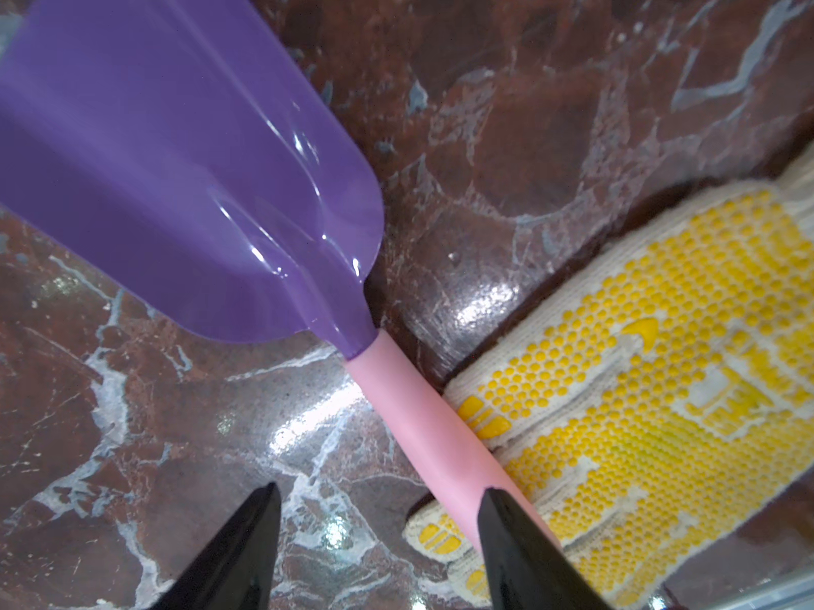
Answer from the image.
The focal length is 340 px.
If the yellow glove stays put, which way does the purple shovel go to reach it, right or left?
Right.
Relative to the photo, should the purple shovel be pushed down or up so it arrives at the yellow glove?
Down.
Is it true that advancing the gripper 1.5 inches would make its fingertips overshoot the purple shovel?
Yes.
